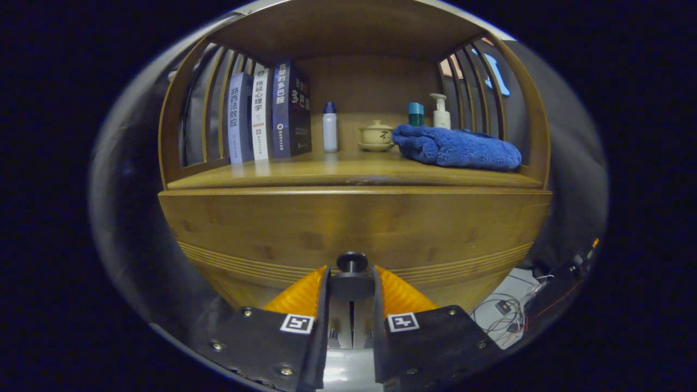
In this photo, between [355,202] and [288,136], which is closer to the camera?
[355,202]

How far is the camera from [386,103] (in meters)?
0.411

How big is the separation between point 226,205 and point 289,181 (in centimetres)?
6.6

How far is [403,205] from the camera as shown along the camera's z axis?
12.8cm

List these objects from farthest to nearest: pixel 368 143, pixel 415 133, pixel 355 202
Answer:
pixel 368 143 > pixel 415 133 > pixel 355 202

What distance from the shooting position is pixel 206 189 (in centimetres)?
14.0

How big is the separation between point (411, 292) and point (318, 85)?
1.820 ft

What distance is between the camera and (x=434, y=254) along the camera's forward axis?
0.144 meters

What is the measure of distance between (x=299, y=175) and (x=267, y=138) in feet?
0.811

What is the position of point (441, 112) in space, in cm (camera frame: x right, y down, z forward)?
(21.5, -25.2, 34.0)

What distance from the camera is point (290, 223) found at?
0.135 metres

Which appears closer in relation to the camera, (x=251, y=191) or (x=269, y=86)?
(x=251, y=191)

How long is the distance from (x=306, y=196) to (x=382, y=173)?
0.206ft

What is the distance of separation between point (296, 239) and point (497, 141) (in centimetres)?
28.4

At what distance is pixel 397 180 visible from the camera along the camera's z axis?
13.6 centimetres

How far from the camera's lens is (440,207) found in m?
0.128

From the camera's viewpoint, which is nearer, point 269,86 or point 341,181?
point 341,181

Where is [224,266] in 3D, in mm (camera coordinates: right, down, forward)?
(-152, 85, 157)

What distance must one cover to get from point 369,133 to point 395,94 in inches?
7.96

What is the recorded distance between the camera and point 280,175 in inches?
5.65

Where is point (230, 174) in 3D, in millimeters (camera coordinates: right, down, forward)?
(-144, -40, 172)

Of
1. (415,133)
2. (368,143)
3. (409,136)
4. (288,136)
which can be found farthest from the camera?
(368,143)

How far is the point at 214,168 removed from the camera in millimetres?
255
